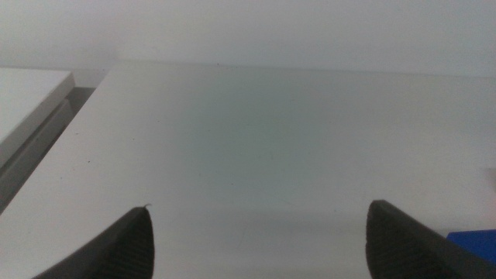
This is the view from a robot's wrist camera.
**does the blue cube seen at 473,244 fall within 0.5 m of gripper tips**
yes

